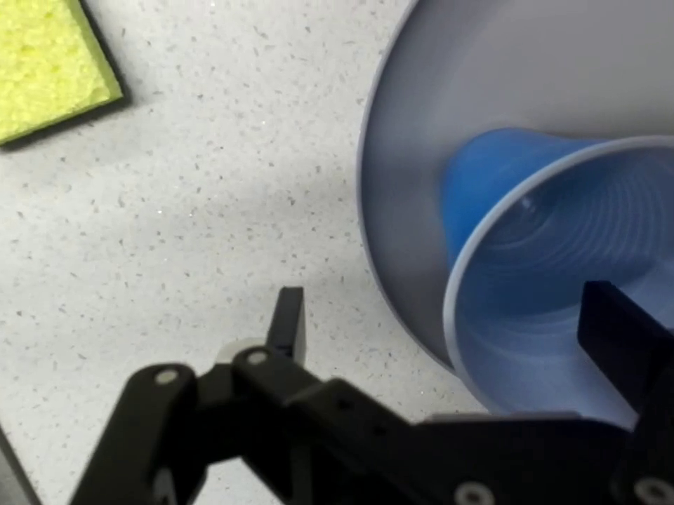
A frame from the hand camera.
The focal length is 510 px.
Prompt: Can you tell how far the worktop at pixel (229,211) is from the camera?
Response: ~25.2cm

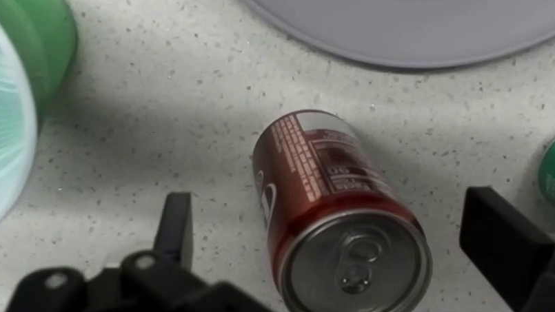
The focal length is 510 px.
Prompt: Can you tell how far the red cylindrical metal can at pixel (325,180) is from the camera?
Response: ~19.5cm

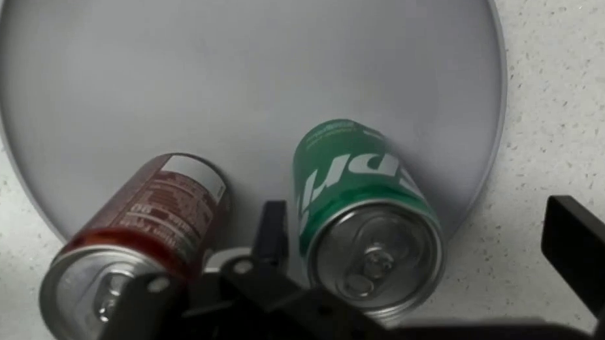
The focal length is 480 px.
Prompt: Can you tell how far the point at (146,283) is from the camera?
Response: ~10.9cm

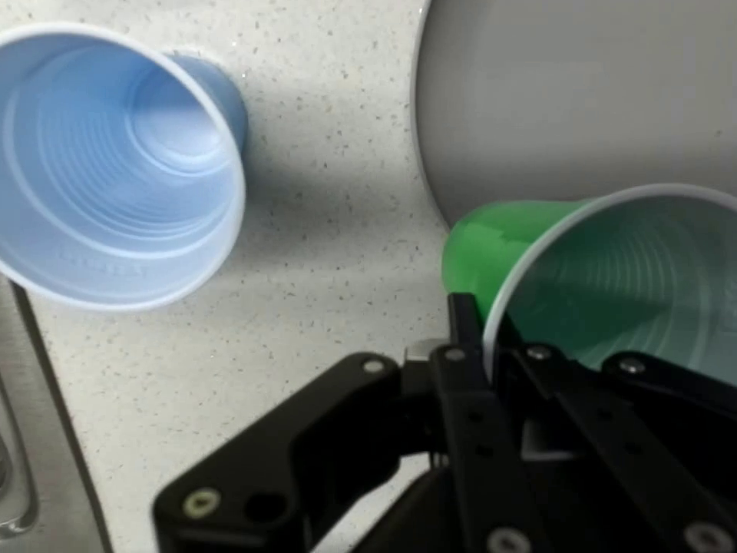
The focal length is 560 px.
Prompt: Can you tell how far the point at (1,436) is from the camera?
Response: ~36.7cm

